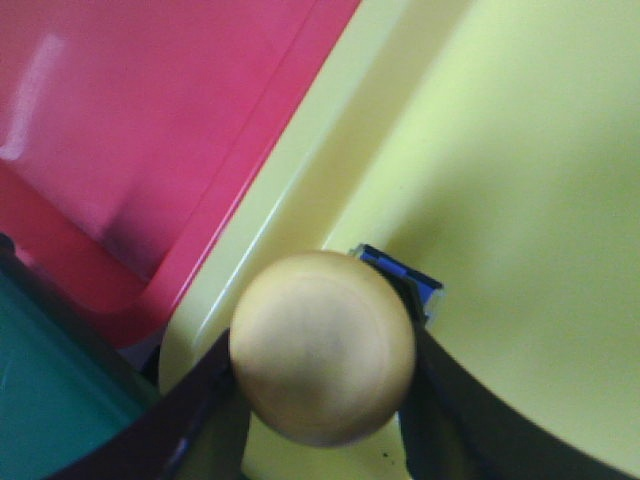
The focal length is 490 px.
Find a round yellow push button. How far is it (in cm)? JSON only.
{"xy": [323, 347], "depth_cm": 9.6}
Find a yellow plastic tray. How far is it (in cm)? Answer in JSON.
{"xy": [520, 199], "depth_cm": 17.0}
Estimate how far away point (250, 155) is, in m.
0.17
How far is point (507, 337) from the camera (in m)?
0.17
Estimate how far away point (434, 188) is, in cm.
18.0
